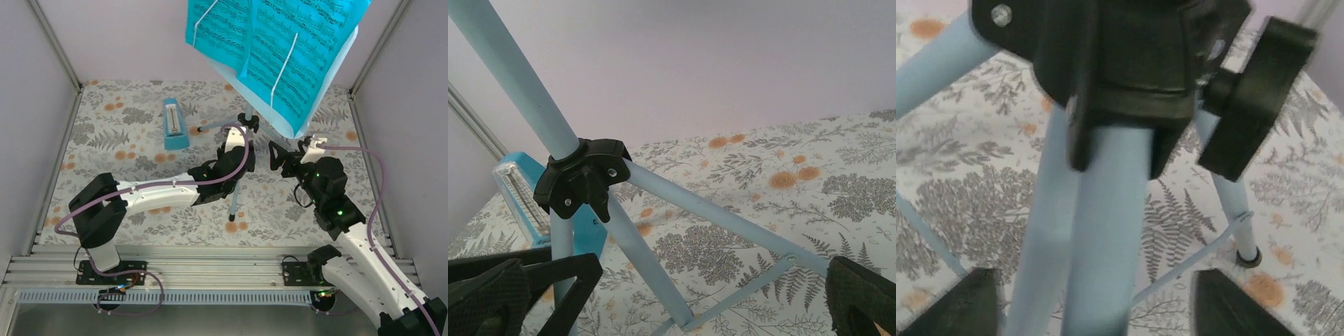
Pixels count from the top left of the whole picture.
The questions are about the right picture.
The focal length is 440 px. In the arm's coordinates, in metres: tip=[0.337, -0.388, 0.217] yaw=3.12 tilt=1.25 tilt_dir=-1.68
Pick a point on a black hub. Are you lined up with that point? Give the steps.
Black hub: at (1125, 34)
Spot straight below the gripper: (1098, 292)
Error right in the image ≈ -0.007 m, ignoring height (the point only appears right of the landing spot because of the viewpoint)
Error up in the image ≈ 0.022 m
Image right, in the arm's axes = (cos(yaw), sin(yaw)) = (cos(3.12), sin(3.12)) = (-1.000, 0.022)
Image up, in the arm's axes = (-sin(yaw), cos(yaw)) = (-0.022, -1.000)
Move = error right × image right + error up × image up = -0.007 × (-1.000, 0.022) + 0.022 × (-0.022, -1.000) = (0.007, -0.022) m
Goal = tip + move = (0.337, -0.388) + (0.007, -0.022) = (0.344, -0.410) m
Distance to move = √(0.007² + (-0.022)²) = 0.023 m
Lined up (within 0.02 m)? 0.023 ≥ 0.02, so no
